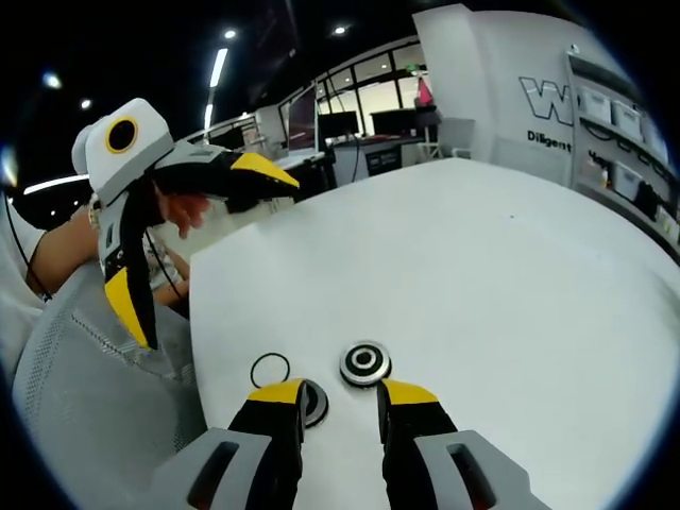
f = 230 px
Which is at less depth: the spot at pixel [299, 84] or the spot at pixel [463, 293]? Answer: spot at pixel [463, 293]
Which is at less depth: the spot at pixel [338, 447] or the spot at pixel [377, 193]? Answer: spot at pixel [338, 447]
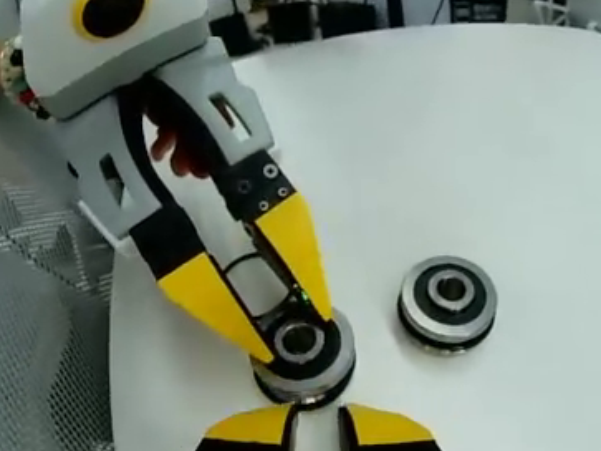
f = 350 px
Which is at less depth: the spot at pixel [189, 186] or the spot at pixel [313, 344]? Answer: spot at pixel [313, 344]
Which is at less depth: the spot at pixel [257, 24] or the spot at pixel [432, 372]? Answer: spot at pixel [432, 372]
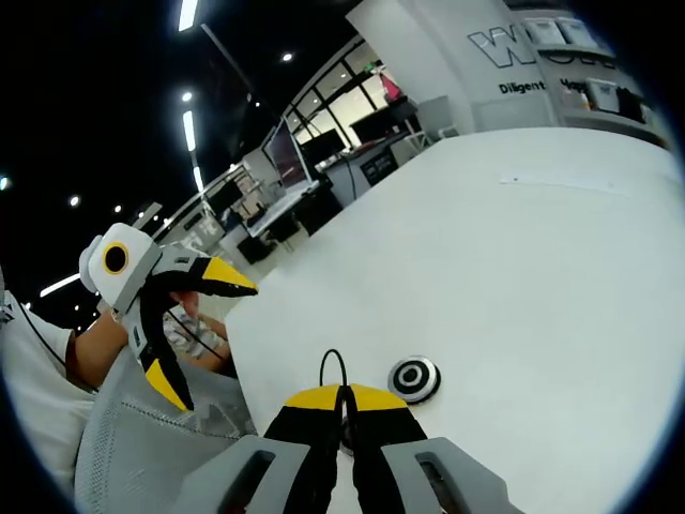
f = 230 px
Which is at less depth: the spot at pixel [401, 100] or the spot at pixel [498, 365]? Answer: spot at pixel [498, 365]
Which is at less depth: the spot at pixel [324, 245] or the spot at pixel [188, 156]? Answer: spot at pixel [324, 245]
